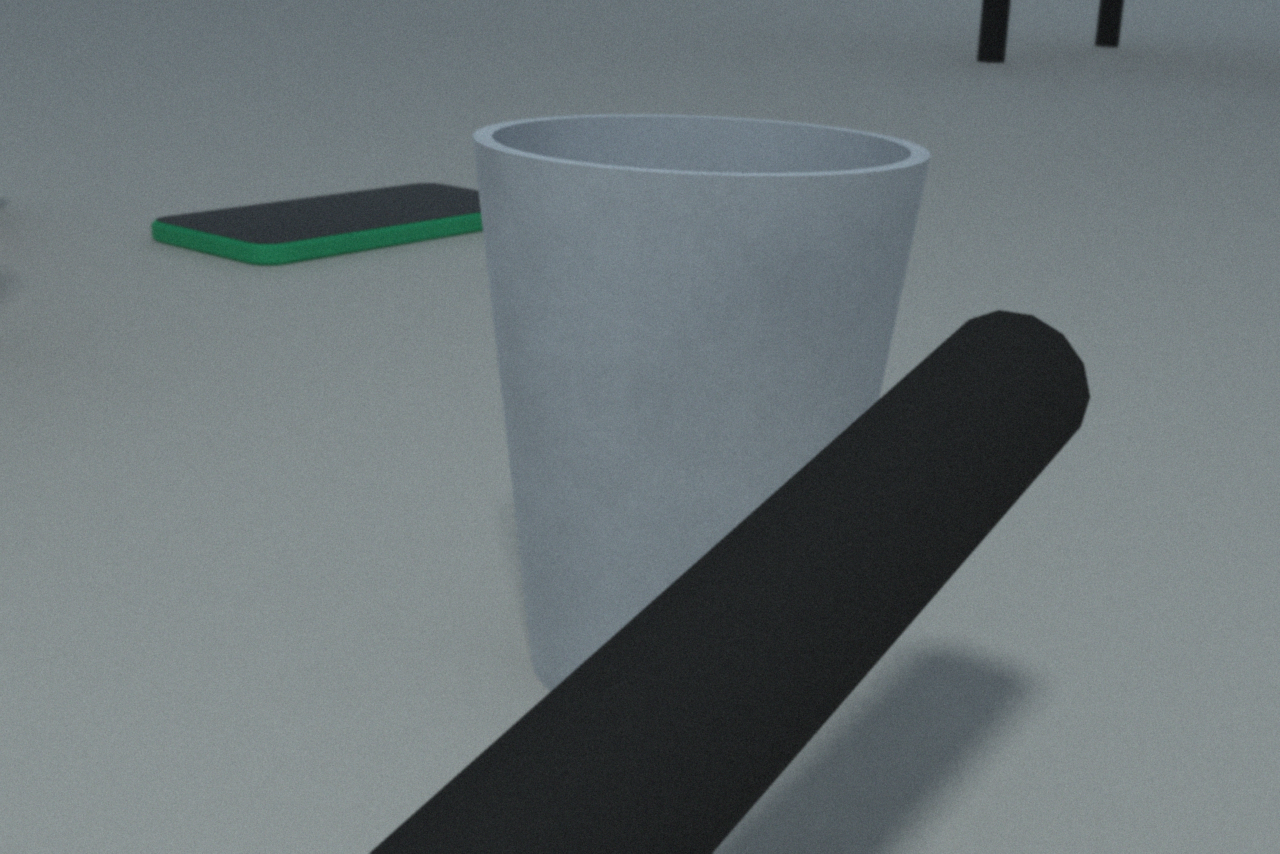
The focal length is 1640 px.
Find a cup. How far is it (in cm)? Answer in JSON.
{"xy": [676, 336], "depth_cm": 24.0}
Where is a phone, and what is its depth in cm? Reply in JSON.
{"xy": [325, 224], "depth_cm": 63.6}
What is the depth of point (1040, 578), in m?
0.336
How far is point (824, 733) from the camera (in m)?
0.268
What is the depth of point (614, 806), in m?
0.142
